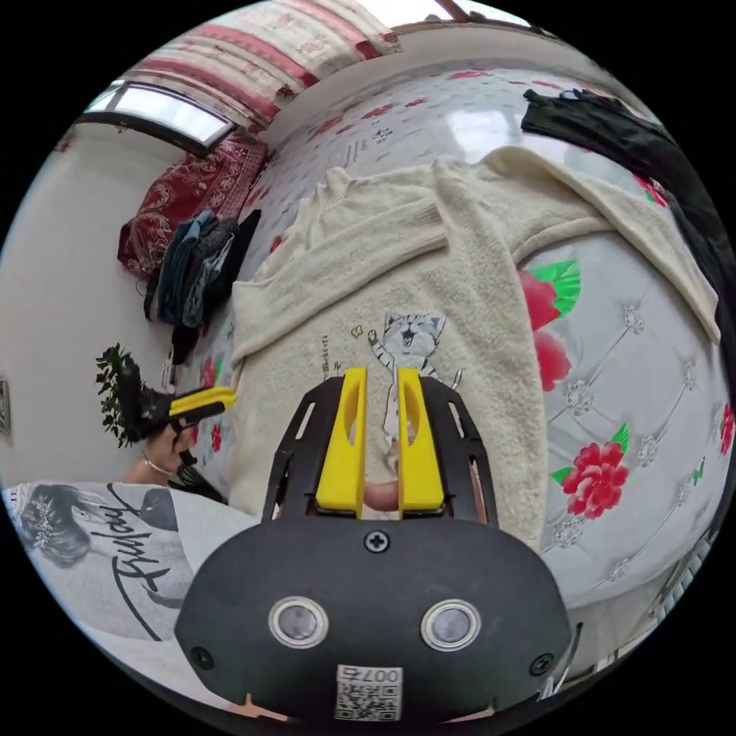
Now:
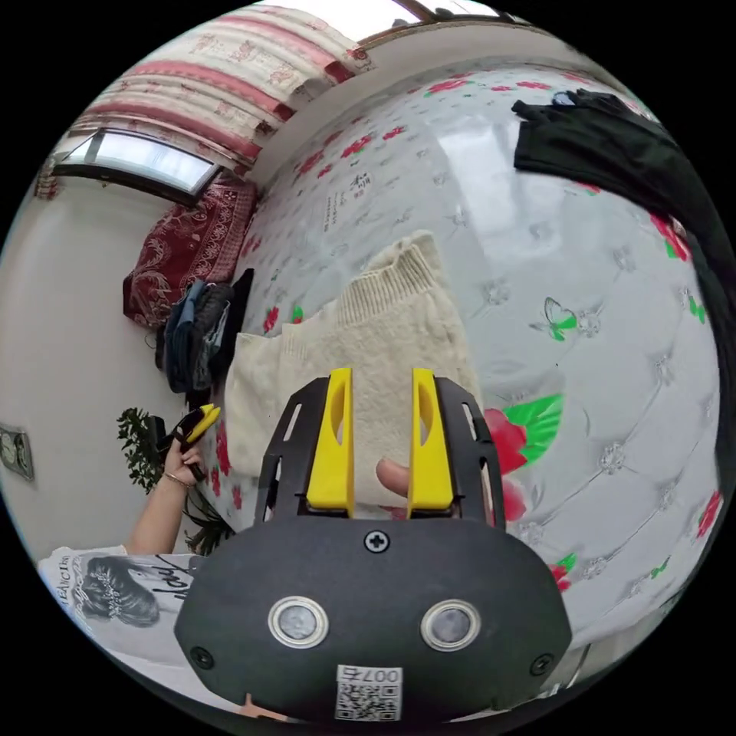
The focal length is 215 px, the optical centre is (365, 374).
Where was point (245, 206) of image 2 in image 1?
[254, 164]
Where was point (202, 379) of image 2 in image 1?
[192, 313]
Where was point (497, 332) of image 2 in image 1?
[512, 219]
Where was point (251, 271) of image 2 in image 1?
[258, 211]
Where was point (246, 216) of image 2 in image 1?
[254, 173]
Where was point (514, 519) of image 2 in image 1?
[558, 378]
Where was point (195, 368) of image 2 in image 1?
[189, 296]
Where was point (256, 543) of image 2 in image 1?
on the gripper
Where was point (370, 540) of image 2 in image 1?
on the gripper
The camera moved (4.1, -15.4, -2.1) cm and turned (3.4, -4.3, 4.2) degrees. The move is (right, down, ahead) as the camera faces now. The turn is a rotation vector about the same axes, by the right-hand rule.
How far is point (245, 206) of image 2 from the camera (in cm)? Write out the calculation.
Match in image 1: (254, 164)
Lens distortion: too large to triangulate
Depth ≈ 101.3 cm
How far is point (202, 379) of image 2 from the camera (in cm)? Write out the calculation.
Match in image 1: (192, 313)
Lens distortion: too large to triangulate
Depth ≈ 65.1 cm
